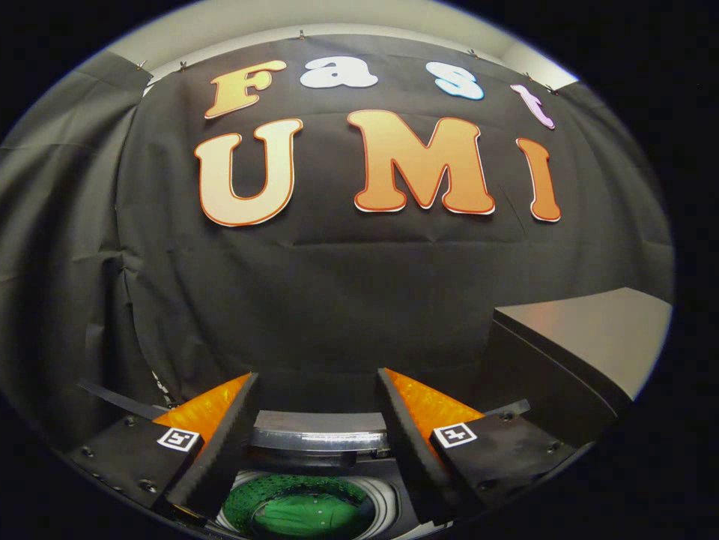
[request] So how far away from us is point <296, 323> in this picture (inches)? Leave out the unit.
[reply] 24.7
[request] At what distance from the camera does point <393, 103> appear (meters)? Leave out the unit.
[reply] 0.532
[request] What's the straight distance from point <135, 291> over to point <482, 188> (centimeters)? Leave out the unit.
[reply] 104.0
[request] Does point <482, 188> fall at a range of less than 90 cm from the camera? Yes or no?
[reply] yes
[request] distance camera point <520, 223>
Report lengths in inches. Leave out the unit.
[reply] 22.7
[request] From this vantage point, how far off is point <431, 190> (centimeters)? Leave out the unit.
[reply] 55.7
